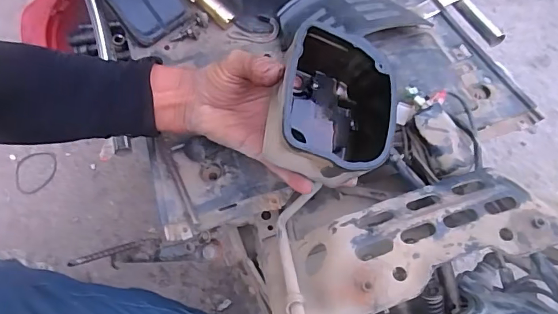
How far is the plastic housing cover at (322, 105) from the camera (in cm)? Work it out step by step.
Edge pixels: (359, 37), (313, 182)
Real size: about 13.4 cm
Size in the image = sqrt((359 - 313)^2 + (182 - 37)^2) = 152 px
Focal length: about 440 px
Distance from the camera = focal length * real size / size in the image = 440 * 13.4 / 152 = 38.8 cm
